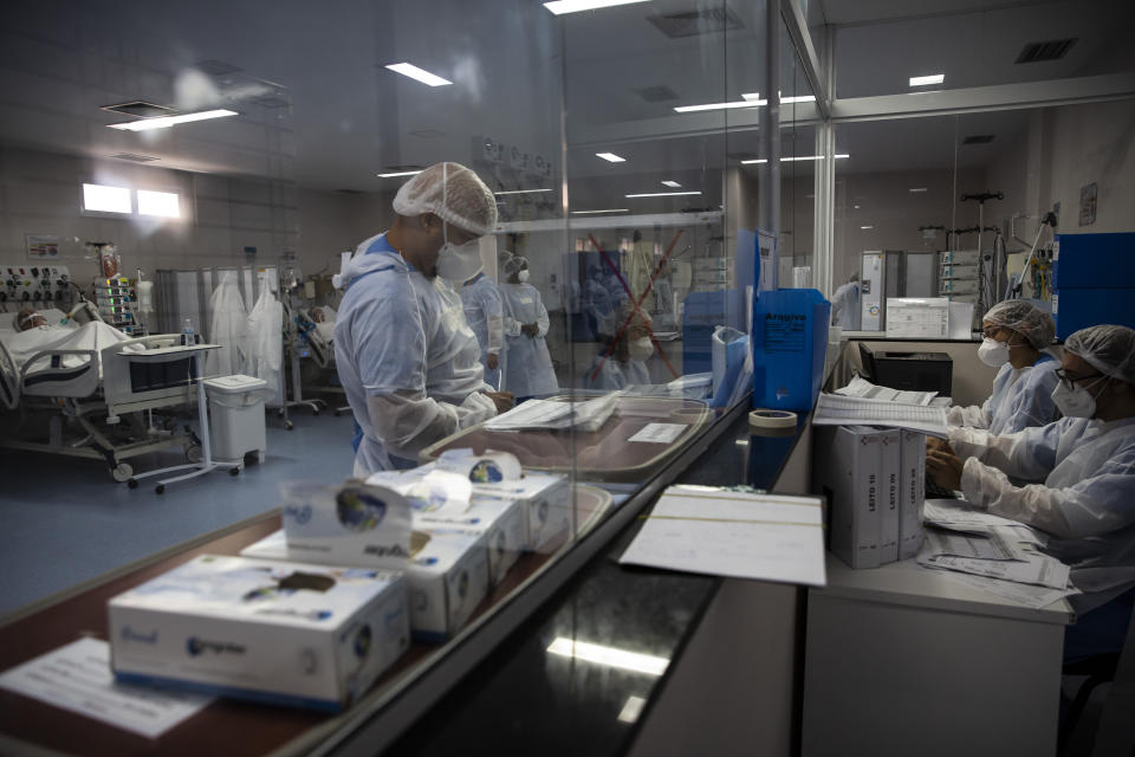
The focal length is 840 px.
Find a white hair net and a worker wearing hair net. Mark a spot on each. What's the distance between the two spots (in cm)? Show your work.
White hair net: pixel (449, 198), depth ≈ 223.4 cm
Worker wearing hair net: pixel (415, 322), depth ≈ 237.9 cm
Difference across the image ≈ 34.2 cm
Depth difference = 237.9 − 223.4 = 14.5 cm
Total distance = √(difference across the image² + depth difference²) = √(34.2² + 14.5²) = 37.1 cm
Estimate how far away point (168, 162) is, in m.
1.609
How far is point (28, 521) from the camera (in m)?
1.419
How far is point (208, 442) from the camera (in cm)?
172.8
